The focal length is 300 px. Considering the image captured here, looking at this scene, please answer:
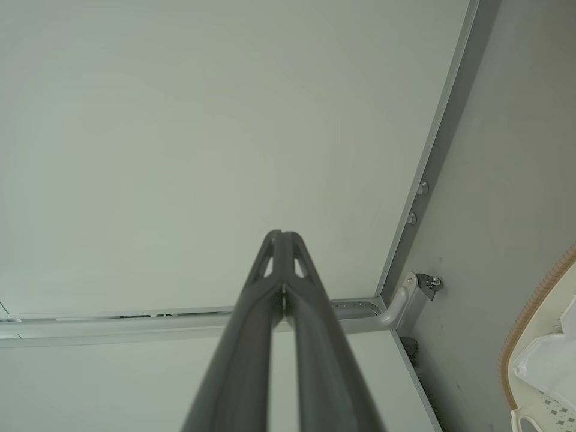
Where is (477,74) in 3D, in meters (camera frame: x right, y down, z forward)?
(0.396, -0.296, 0.623)

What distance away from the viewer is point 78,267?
74.2cm

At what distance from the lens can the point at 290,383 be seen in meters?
0.710

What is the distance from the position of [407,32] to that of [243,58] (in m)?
0.305

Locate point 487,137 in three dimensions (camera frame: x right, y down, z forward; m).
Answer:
(0.399, -0.157, 0.603)

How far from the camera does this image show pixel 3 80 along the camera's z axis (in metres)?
0.482

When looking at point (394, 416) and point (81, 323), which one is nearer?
point (394, 416)

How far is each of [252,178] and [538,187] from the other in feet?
1.739

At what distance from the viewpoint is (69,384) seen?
2.178 ft

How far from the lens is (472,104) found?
2.101ft

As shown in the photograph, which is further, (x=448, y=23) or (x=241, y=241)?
(x=241, y=241)

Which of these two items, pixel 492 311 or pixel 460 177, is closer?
pixel 492 311

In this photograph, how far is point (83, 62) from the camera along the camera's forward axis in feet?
1.619

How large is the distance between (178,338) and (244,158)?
0.526 m

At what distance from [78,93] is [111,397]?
0.663m

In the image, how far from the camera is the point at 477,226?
638 mm

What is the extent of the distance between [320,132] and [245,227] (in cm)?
30.0

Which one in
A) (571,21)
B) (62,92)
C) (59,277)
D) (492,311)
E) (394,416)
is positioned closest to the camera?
(571,21)

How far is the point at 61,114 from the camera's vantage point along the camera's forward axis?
20.96 inches

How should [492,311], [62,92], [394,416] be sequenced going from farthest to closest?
[394,416] → [492,311] → [62,92]

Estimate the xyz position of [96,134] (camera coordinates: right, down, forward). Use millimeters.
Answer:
(-382, -163, 564)

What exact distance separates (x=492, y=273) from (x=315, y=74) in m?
0.525

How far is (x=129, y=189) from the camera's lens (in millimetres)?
642
